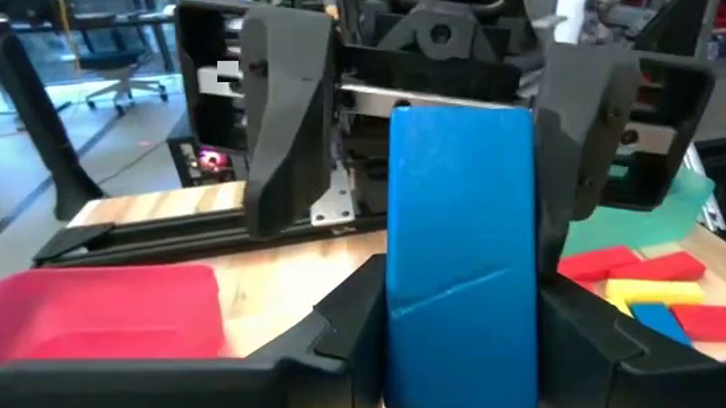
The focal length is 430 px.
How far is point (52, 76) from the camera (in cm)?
328.2
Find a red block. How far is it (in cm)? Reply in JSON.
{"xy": [586, 266], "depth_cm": 41.8}
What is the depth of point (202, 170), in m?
1.733
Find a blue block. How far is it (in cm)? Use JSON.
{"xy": [463, 288], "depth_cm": 8.3}
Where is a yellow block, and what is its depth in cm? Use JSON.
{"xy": [629, 292], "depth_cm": 37.7}
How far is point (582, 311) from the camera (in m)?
0.072
